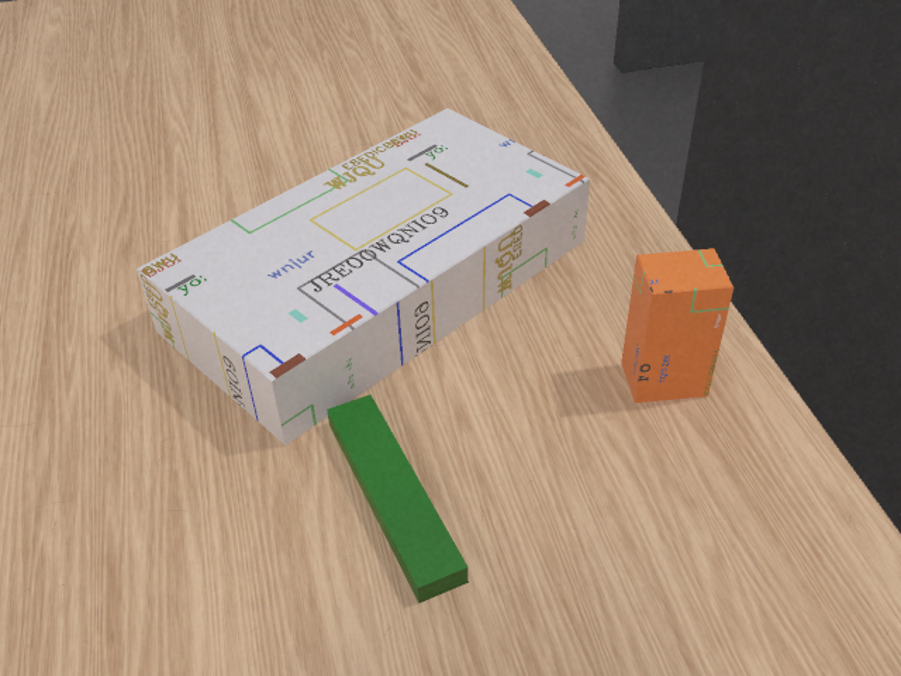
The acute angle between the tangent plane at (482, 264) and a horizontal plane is 90 degrees.
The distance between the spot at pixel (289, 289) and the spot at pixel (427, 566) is 16.8cm.
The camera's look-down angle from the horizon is 43 degrees.
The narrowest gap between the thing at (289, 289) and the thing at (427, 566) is 0.5cm.
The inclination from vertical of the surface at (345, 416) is 90 degrees.
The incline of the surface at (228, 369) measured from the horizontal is 90 degrees.
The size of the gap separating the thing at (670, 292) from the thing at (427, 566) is 12.5cm.
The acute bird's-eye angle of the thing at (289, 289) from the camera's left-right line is 45 degrees.
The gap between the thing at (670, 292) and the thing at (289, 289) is 8.4cm.
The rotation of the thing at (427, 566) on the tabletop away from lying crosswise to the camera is 65 degrees.
